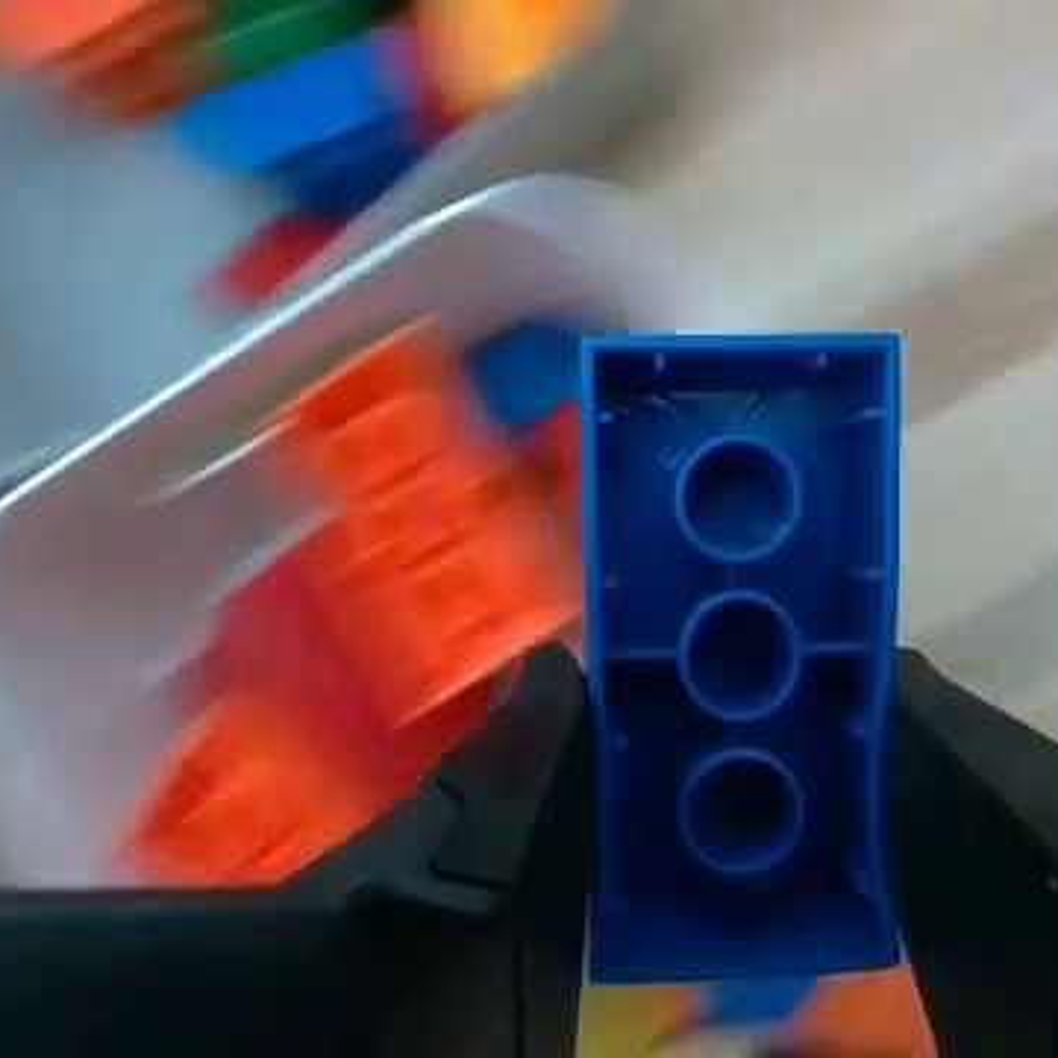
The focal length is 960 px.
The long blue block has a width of 3.0 cm.
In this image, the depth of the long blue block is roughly 10.0 cm.
